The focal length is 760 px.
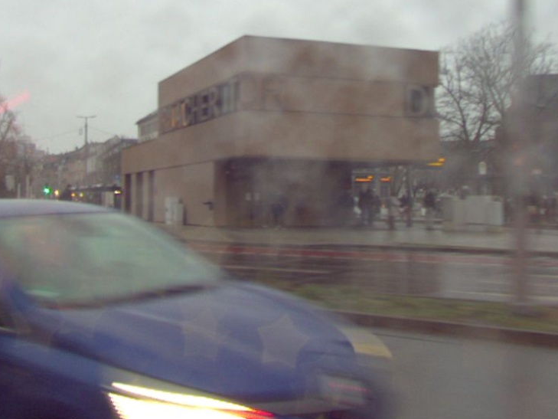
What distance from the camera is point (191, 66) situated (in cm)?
3572

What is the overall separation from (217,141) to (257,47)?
4588 millimetres

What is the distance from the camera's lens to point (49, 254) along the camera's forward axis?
4388mm

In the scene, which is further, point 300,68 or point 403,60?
point 403,60

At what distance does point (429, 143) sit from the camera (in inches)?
1308

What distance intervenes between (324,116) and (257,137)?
3111 mm

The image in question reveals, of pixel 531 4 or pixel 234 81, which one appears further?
pixel 234 81

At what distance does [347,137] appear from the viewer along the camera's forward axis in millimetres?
31632

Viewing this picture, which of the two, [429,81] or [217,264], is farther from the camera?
[429,81]

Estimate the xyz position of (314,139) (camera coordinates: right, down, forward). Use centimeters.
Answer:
(139, -274, 3101)

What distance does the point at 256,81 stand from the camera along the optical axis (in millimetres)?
29938

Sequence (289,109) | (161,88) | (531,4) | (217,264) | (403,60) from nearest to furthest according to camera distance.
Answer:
1. (217,264)
2. (531,4)
3. (289,109)
4. (403,60)
5. (161,88)

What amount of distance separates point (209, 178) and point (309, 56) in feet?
22.9

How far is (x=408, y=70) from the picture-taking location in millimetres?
32799

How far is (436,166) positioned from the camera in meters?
37.6

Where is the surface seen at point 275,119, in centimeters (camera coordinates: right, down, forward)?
(-16, -350, 3029)

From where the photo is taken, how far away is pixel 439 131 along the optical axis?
33.5 meters

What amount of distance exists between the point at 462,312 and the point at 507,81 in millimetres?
75597

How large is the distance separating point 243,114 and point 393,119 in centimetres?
671

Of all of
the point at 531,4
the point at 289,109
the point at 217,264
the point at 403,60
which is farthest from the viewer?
the point at 403,60

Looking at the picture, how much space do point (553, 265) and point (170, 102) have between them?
26.1 m

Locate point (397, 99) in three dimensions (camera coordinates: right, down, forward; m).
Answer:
(4.95, -4.51, 32.63)

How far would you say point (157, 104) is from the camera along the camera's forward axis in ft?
135
